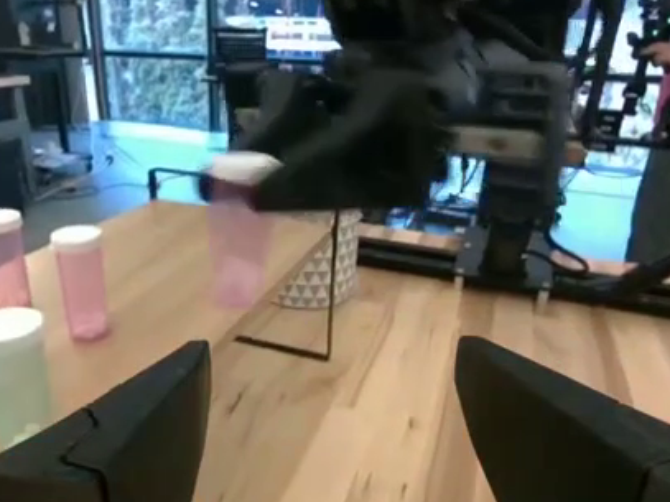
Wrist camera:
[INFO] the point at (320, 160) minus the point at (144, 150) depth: -4.06 metres
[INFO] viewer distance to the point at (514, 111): 0.22 metres
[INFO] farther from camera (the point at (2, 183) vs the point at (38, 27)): the point at (38, 27)
